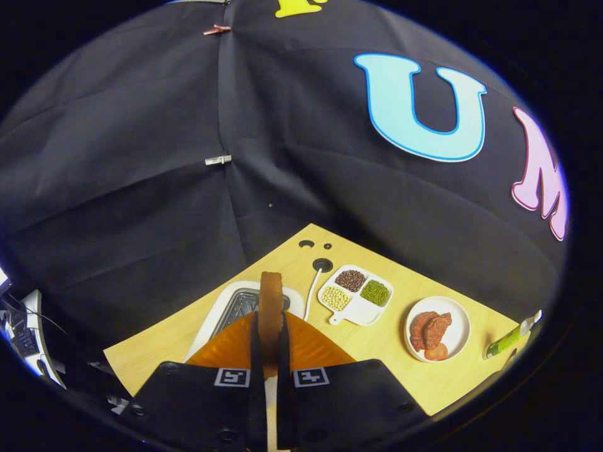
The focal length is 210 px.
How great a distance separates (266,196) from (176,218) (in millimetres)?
367

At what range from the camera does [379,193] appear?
53.9 cm

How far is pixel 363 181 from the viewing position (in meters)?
0.553

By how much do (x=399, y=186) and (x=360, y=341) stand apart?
43.0cm

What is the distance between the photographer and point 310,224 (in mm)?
707

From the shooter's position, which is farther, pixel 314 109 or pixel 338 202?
pixel 338 202

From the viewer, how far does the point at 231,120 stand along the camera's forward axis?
627 mm

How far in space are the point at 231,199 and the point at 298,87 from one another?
56.4 cm

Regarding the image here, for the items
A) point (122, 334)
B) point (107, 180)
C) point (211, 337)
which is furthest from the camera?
point (122, 334)

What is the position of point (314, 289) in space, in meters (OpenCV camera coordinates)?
(0.033, 0.169, 0.459)

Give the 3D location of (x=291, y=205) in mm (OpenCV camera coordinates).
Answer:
(-38, -89, 781)

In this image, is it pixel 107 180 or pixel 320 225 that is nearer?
pixel 107 180

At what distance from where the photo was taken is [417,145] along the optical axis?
0.402m

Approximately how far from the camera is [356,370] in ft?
0.207

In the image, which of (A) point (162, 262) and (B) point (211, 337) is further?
(A) point (162, 262)

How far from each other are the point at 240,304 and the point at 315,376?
0.715ft

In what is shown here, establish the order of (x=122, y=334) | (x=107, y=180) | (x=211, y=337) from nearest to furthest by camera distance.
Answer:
(x=211, y=337) < (x=107, y=180) < (x=122, y=334)

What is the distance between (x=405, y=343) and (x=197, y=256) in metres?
0.813

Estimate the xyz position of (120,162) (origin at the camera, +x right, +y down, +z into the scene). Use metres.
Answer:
(-0.516, -0.226, 0.401)

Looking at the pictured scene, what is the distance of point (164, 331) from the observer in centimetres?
31.3

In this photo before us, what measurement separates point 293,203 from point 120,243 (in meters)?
0.652

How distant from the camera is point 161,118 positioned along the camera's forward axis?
17.43 inches

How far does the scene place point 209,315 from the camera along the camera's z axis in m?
0.227
